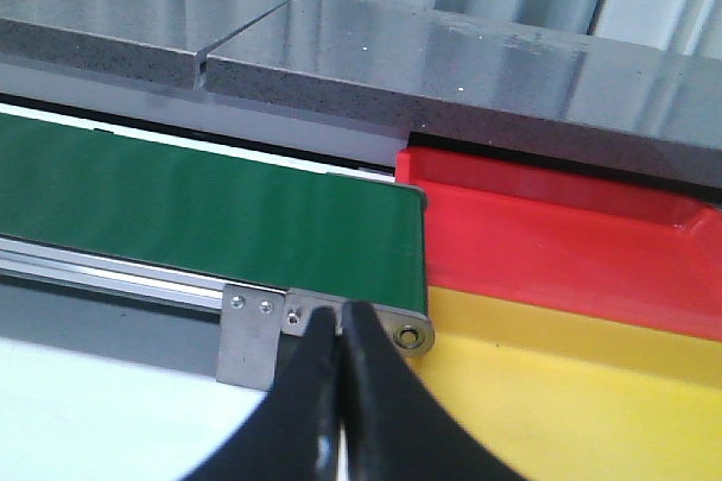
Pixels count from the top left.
In the wrist camera image, does the yellow plastic tray seen at (583, 400) need to be moved right or left to be at the long matte green belt seen at (48, 183)?

left

Which vertical direction in the frame gets the long matte green belt seen at (48, 183) over to the yellow plastic tray seen at (583, 400)?

down

